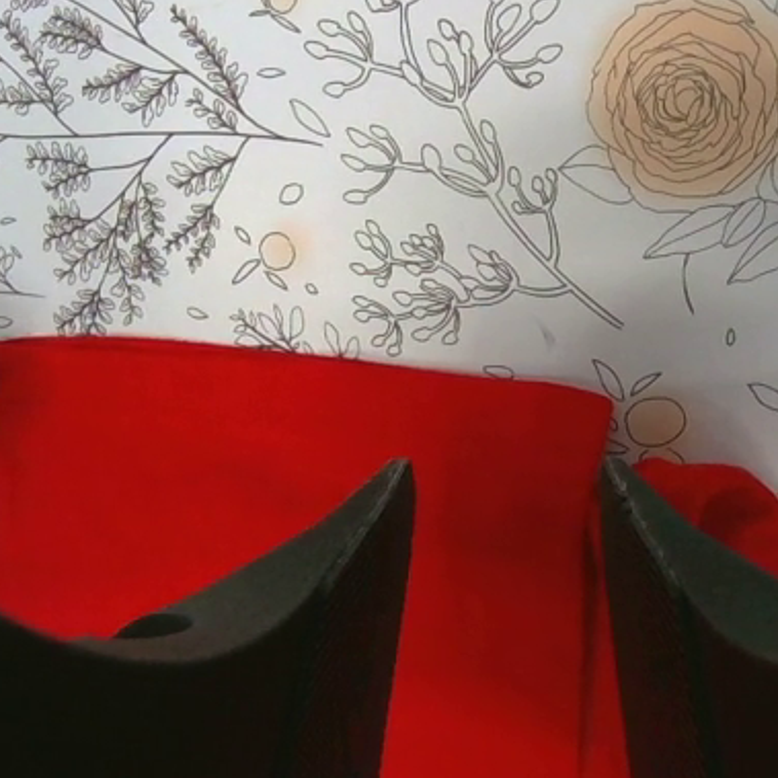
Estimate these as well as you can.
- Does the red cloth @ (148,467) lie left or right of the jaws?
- left
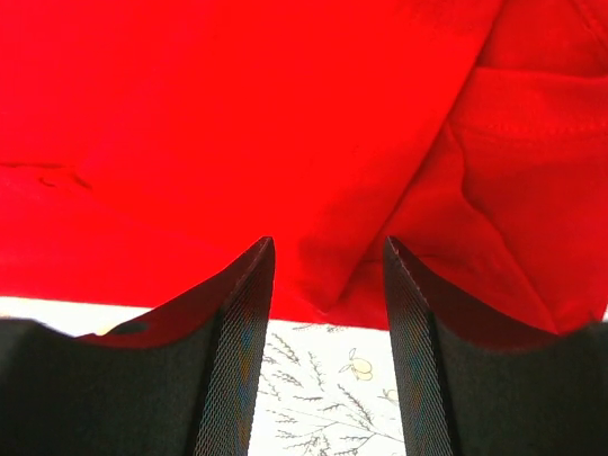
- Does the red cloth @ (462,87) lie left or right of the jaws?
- right
